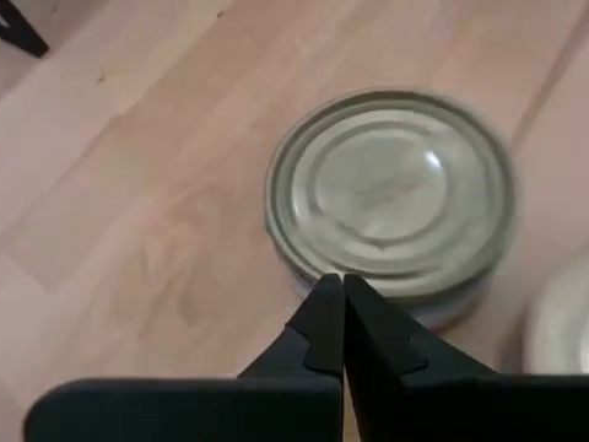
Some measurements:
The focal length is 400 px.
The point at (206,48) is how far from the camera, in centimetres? 24.3 cm
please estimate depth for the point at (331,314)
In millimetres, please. 77 mm
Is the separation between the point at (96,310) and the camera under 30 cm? Yes
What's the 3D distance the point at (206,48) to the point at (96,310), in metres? 0.163 m
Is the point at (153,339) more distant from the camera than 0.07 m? Yes
